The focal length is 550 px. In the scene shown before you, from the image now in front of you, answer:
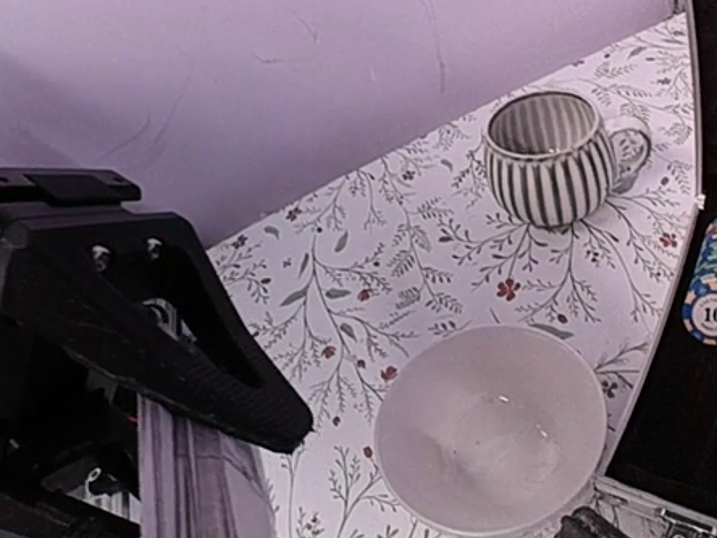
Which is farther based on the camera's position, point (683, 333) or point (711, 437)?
point (683, 333)

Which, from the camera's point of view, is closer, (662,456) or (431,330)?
(662,456)

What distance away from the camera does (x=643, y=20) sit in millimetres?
605

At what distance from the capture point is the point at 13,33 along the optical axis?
439mm

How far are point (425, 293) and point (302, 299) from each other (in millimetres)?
109

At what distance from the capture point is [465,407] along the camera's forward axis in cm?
30.8

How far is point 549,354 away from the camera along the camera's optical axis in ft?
0.906

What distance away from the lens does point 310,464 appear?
0.355 meters

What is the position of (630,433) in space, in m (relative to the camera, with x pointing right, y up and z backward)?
(0.143, -0.085, -0.256)

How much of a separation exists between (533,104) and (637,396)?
0.799 ft

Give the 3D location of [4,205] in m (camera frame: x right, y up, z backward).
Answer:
(-0.082, 0.015, -0.110)

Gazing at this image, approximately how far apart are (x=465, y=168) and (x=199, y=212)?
1.036 feet

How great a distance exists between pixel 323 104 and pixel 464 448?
40.9 cm

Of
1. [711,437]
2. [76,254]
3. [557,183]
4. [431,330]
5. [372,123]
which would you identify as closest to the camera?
[76,254]

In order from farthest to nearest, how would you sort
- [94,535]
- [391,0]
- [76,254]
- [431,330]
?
[391,0] → [431,330] → [76,254] → [94,535]

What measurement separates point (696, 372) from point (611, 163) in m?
0.163

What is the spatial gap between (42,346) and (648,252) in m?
0.370

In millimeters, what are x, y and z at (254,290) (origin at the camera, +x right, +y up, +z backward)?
(-96, -19, -502)

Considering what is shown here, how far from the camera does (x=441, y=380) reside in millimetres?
304

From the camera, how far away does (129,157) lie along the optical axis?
56.0 cm

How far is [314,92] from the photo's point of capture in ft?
1.878

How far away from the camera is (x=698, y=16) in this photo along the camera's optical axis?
0.230m

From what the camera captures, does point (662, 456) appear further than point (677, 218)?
No
